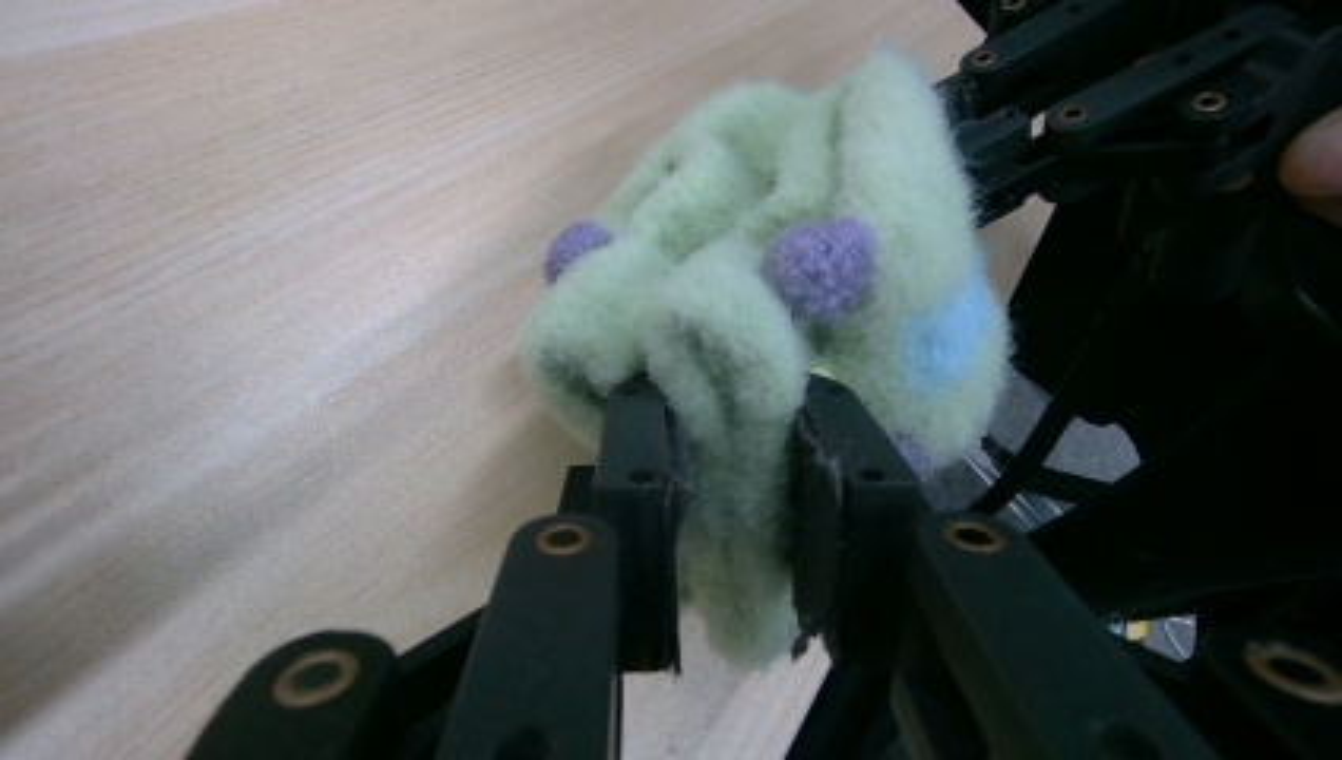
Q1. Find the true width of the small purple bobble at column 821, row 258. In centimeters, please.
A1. Roughly 1.4 cm

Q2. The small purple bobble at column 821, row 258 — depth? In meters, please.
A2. Roughly 0.089 m

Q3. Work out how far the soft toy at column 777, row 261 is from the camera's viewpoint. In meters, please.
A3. Roughly 0.090 m

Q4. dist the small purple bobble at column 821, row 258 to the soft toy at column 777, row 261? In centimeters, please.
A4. Roughly 0.6 cm

